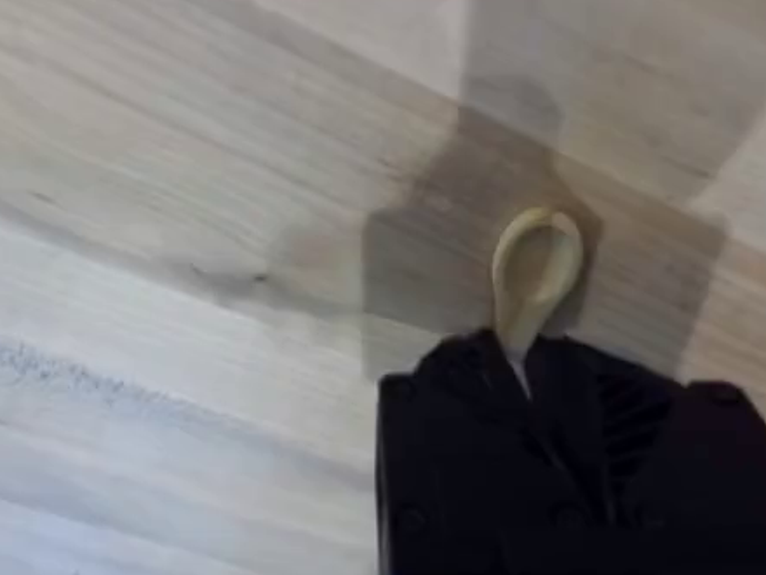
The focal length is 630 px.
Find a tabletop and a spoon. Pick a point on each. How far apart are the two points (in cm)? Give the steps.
Tabletop: at (79, 246), depth ≈ 19.4 cm
Spoon: at (535, 276), depth ≈ 19.2 cm
Gap in the image plane ≈ 13.9 cm
Depth gap = 19.4 - 19.2 = 0.2 cm
Total distance = sqrt(gap in the image plane^2 + depth gap^2) = sqrt(13.9^2 + 0.2^2) = 13.9 cm
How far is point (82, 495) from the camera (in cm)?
26.1
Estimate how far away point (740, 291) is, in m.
0.195
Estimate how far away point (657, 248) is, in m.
0.188
